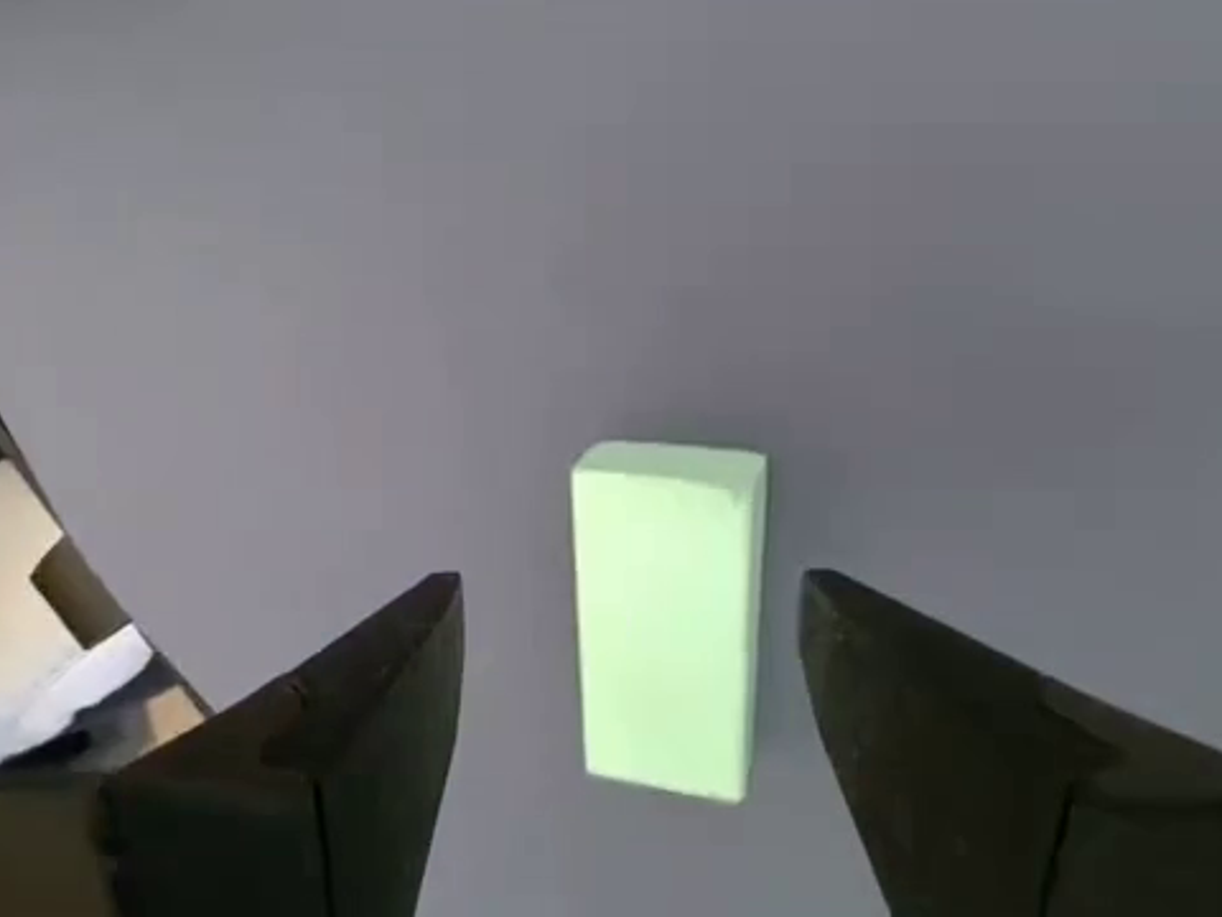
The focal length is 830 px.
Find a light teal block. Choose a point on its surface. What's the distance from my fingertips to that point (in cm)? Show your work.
Where the fingertips would meet: pixel (628, 604), depth ≈ 10.9 cm
Light teal block: pixel (665, 497), depth ≈ 12.6 cm
Ahead = object depth - fingertip depth = 12.6 - 10.9 = 1.7 cm
Right of the fingertips ≈ 0.7 cm
Down from the fingertips ≈ -1.3 cm
Distance = √(ahead² + right² + down²) = √(1.7² + 0.7² + (-1.3)²) = 2.3 cm
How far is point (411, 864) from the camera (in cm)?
8.1
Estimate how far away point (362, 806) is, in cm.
6.6
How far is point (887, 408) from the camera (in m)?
0.121
